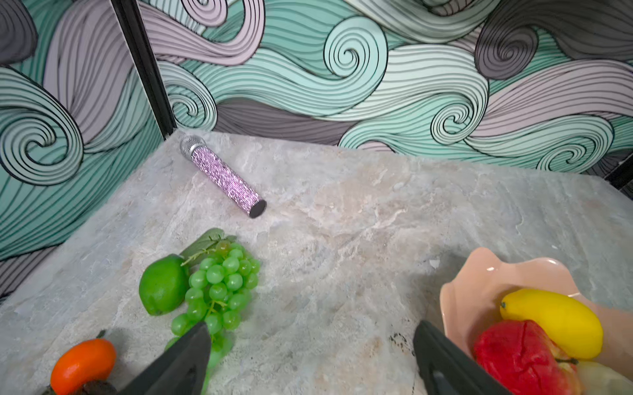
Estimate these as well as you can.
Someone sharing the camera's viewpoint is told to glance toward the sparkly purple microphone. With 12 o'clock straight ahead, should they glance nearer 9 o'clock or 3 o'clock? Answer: 9 o'clock
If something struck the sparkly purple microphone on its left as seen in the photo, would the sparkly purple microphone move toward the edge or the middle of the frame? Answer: the middle
